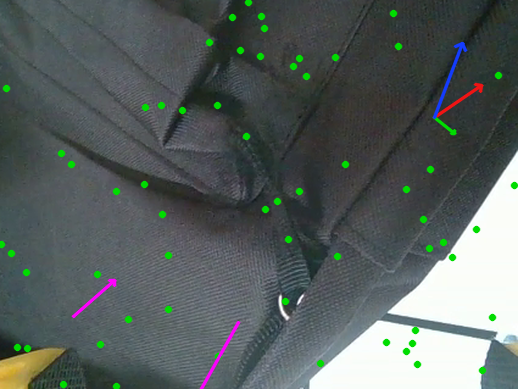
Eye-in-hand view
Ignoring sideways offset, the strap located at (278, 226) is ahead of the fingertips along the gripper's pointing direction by 6.4 centimeters.
